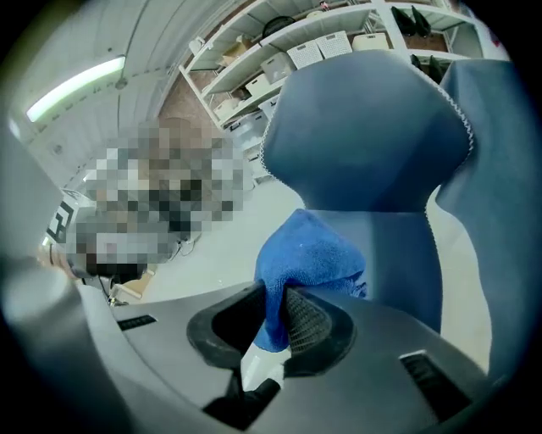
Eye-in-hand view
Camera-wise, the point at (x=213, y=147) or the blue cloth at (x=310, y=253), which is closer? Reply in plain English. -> For the point at (x=213, y=147) versus the blue cloth at (x=310, y=253), closer to the camera is the blue cloth at (x=310, y=253).
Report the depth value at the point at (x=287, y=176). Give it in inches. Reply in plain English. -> Seen from the camera, the point at (x=287, y=176) lies at a depth of 14.7 in.
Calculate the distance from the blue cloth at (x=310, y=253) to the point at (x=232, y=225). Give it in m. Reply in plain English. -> The distance separating the blue cloth at (x=310, y=253) and the point at (x=232, y=225) is roughly 1.497 m.
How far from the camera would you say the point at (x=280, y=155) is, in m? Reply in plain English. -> The camera sees the point at (x=280, y=155) at a depth of 0.329 m.
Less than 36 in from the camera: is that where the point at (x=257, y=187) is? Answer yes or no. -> No
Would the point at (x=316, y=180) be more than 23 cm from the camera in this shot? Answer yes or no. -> Yes
